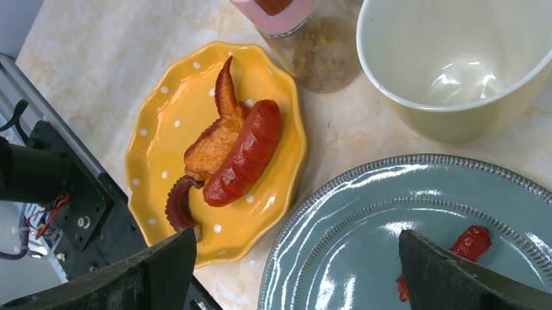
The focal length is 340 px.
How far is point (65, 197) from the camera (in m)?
0.385
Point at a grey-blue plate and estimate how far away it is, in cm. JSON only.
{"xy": [433, 194], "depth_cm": 21.1}
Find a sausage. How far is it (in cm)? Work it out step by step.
Pixel: (232, 180)
Edge pixels: (217, 207), (278, 106)
Apparent size = √((278 − 217)² + (207 − 106)²) = 118 px
Actual size ≈ 9.2 cm
Depth = focal length × actual size / apparent size = 340 × 9.2 / 118 = 26.5 cm
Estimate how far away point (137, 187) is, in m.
0.326
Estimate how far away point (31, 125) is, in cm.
45.5
